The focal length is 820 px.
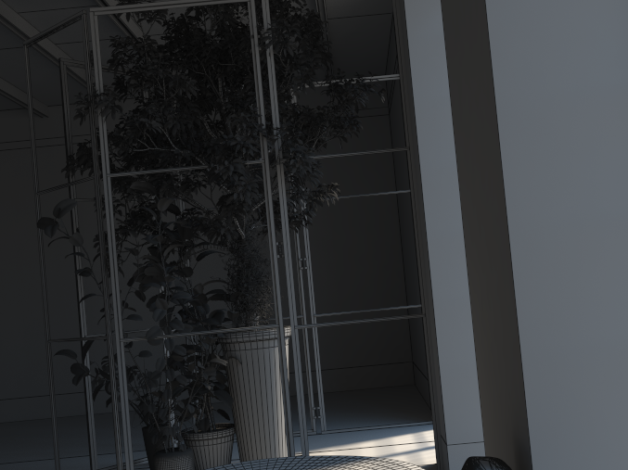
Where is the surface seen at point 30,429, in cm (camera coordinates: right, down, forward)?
(-354, 244, 1039)

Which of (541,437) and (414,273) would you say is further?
(414,273)

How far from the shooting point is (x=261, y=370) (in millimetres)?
6231

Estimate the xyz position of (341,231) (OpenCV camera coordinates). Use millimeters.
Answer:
(390, -50, 11415)

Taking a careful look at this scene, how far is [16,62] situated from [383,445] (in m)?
6.19

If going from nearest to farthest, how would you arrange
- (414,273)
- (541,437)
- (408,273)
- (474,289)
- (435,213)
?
(541,437)
(474,289)
(435,213)
(414,273)
(408,273)

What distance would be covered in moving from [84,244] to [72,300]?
0.80m

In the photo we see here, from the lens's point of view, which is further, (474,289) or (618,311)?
(474,289)

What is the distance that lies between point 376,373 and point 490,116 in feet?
29.5

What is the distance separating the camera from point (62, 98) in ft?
22.1

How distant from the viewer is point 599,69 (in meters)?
2.44

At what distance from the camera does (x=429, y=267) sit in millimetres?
5121

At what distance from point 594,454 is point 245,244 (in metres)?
4.34

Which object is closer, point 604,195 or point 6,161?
point 604,195

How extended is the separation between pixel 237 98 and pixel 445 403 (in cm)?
289

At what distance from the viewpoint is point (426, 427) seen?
7590 mm

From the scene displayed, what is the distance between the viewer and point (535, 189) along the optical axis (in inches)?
95.4

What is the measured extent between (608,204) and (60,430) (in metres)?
8.89

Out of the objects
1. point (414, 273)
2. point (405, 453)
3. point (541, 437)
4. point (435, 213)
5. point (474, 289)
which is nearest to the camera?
point (541, 437)

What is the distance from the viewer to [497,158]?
98.1 inches

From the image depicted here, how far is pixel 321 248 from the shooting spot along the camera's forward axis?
37.4 feet

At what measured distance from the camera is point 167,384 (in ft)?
20.6

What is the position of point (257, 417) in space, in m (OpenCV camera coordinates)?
(-0.43, 1.39, 6.22)
